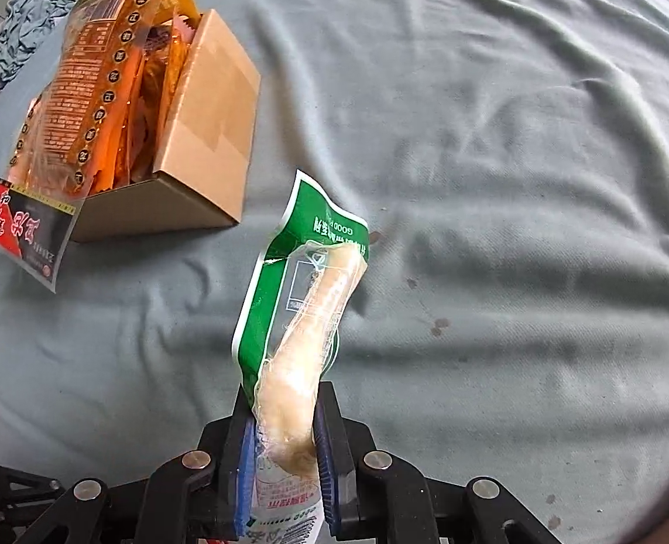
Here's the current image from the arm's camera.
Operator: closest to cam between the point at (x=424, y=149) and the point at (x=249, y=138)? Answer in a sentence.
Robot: For the point at (x=424, y=149) versus the point at (x=249, y=138), closer to the camera is the point at (x=424, y=149).
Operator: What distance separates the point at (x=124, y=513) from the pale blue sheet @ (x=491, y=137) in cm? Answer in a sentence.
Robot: The vector from the point at (x=124, y=513) to the pale blue sheet @ (x=491, y=137) has a length of 21.7 cm.
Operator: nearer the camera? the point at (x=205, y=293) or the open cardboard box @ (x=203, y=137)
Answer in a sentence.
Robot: Of the two, the point at (x=205, y=293) and the open cardboard box @ (x=203, y=137), the one nearest the camera is the open cardboard box @ (x=203, y=137).
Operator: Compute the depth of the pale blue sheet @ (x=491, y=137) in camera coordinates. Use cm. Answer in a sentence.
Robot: In camera coordinates, the pale blue sheet @ (x=491, y=137) has a depth of 17.9 cm.
